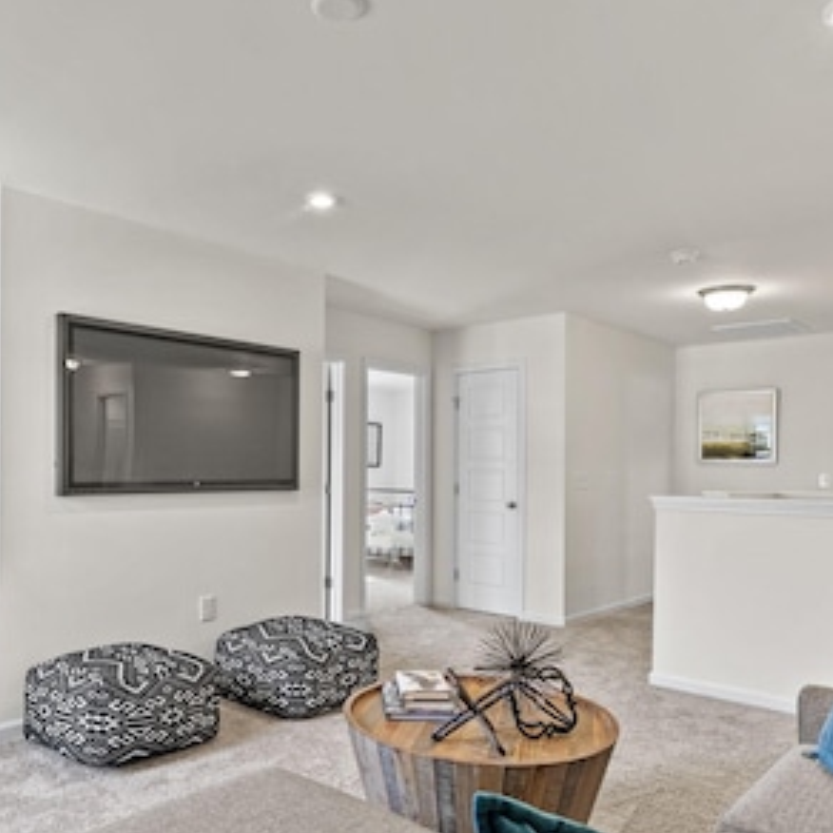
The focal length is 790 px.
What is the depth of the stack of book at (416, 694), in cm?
236.5
